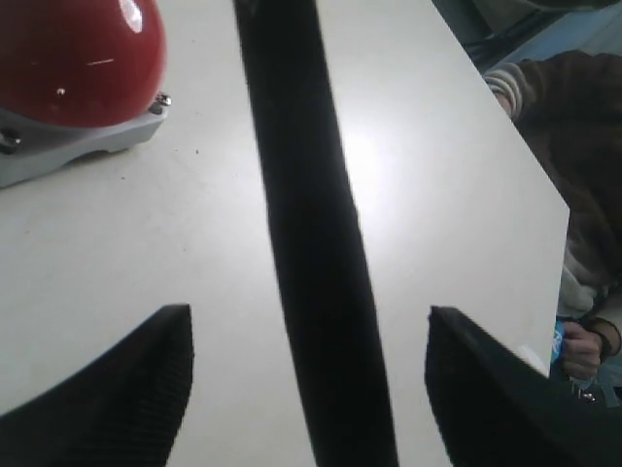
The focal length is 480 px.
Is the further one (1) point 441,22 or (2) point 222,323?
(1) point 441,22

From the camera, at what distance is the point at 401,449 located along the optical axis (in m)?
0.286

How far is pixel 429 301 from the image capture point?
0.372m

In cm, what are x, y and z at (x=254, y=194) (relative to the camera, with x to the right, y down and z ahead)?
(-3.4, -1.1, 29.1)

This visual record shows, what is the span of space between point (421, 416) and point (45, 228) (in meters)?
0.246

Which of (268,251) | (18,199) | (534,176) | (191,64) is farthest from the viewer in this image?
(534,176)

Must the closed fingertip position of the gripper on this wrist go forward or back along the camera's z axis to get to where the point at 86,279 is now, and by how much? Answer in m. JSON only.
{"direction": "forward", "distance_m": 0.083}

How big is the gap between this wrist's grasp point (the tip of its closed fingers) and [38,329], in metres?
0.123

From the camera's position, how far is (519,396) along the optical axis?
0.078 metres

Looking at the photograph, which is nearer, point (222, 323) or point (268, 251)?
point (222, 323)

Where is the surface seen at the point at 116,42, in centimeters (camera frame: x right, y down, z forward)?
(-7.3, -6.4, 18.3)

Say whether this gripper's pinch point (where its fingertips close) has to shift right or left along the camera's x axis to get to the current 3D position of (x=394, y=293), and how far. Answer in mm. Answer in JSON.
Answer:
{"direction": "right", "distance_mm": 59}

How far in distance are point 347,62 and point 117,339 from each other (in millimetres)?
331

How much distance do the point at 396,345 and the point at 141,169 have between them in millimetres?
198

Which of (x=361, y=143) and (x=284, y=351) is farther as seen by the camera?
(x=361, y=143)

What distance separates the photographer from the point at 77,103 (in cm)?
18.1

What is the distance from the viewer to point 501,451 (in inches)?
3.15

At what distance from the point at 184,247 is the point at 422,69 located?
42.4 cm

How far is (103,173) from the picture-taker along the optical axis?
0.748 ft

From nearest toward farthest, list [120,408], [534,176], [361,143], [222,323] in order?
[120,408] < [222,323] < [361,143] < [534,176]

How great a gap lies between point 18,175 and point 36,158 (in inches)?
0.46

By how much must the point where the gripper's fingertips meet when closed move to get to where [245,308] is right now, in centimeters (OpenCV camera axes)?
(-3.5, 1.9, 13.1)

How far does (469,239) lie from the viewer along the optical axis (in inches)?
18.34

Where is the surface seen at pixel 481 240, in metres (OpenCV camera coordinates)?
(0.173, 0.029, 0.482)

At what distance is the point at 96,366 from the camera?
8.5 cm

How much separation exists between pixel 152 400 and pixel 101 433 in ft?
0.073

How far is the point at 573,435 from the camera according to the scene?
67 millimetres
